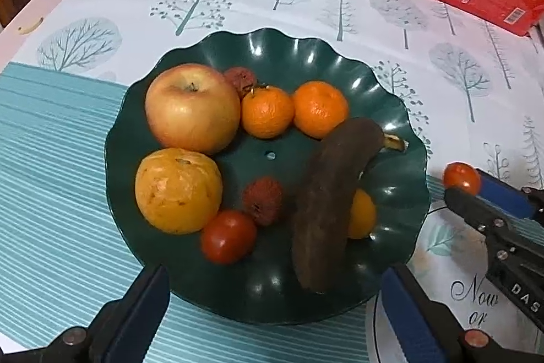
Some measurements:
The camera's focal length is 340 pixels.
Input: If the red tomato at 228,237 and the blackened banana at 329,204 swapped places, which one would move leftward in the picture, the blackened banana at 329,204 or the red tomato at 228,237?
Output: the blackened banana
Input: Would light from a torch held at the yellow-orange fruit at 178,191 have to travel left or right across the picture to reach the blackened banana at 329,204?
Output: right
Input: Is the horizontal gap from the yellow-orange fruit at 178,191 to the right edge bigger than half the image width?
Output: yes
